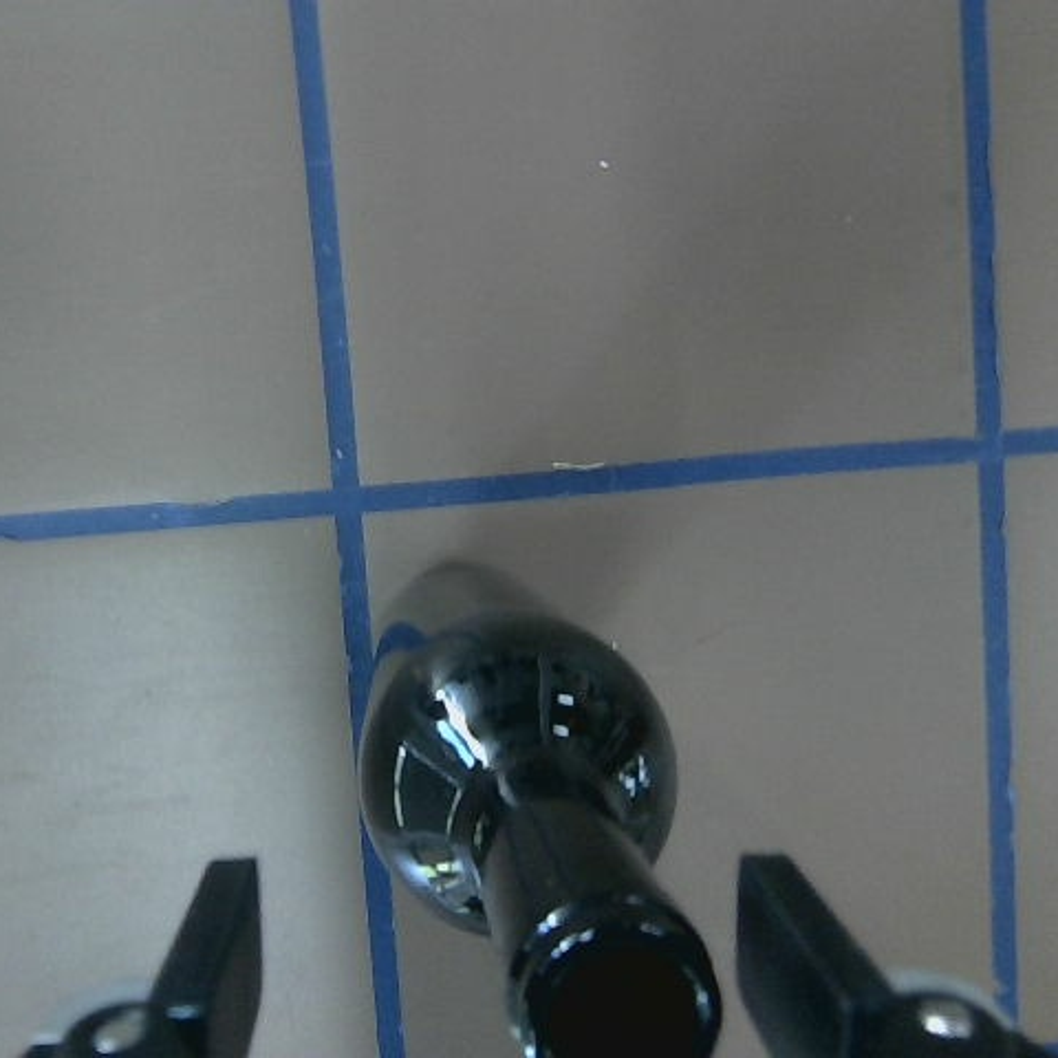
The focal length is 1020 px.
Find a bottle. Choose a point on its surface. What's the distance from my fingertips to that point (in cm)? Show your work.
Where the fingertips would meet: pixel (494, 898), depth ≈ 16.0 cm
Bottle: pixel (514, 739), depth ≈ 21.3 cm
Forward = object depth - fingertip depth = 21.3 - 16.0 = 5.3 cm
Right of the fingertips ≈ 0.8 cm
Down from the fingertips ≈ -1.4 cm
Total distance = √(forward² + right² + down²) = √(5.3² + 0.8² + (-1.4)²) = 5.5 cm
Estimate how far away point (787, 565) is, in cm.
38.2
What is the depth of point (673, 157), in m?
0.37
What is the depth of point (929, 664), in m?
0.39
